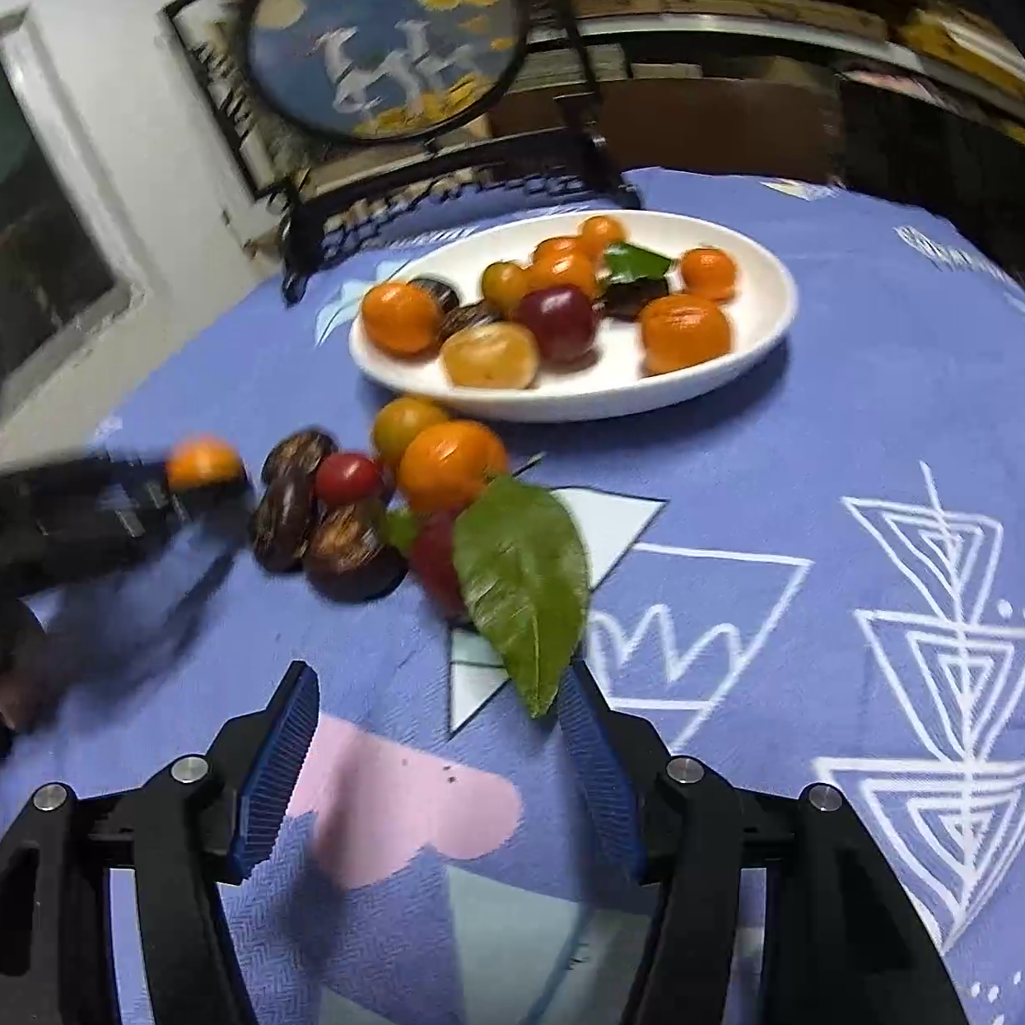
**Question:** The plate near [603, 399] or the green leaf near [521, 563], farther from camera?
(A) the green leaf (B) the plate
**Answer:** (B)

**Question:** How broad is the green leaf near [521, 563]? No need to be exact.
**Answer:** 3 centimetres

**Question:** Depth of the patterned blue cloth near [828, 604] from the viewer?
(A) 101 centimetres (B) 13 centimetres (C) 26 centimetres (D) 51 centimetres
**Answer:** (B)

